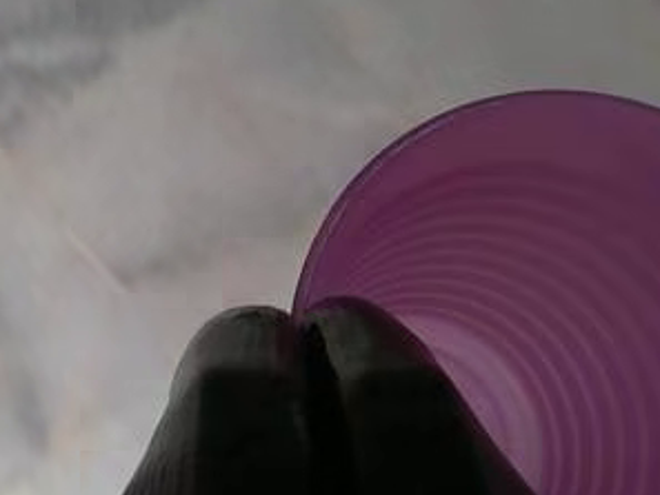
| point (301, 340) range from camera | 9.2 centimetres |
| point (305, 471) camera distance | 6.6 centimetres |
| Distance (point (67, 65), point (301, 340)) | 67.2 centimetres |
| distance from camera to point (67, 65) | 71.3 centimetres |
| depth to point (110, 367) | 66.7 centimetres |
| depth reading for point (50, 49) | 71.9 centimetres |
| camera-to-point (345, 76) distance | 67.9 centimetres |
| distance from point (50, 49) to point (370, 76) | 25.9 centimetres |
